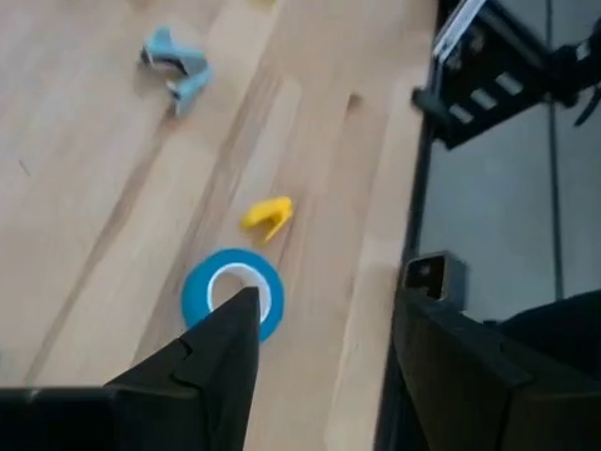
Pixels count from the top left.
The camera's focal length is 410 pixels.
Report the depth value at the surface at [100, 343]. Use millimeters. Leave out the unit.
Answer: 223
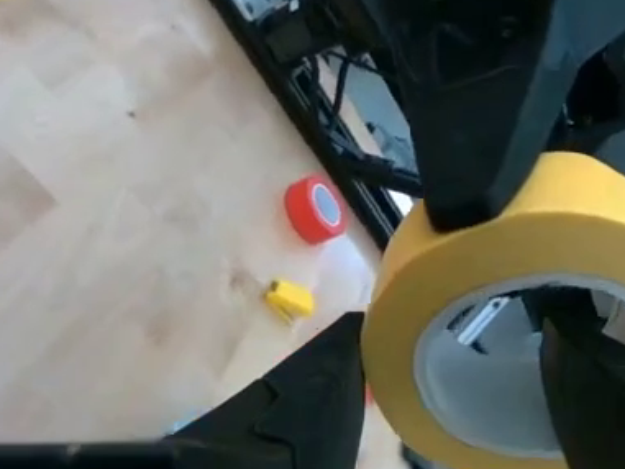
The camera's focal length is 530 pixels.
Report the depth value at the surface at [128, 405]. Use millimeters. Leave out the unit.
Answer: 290
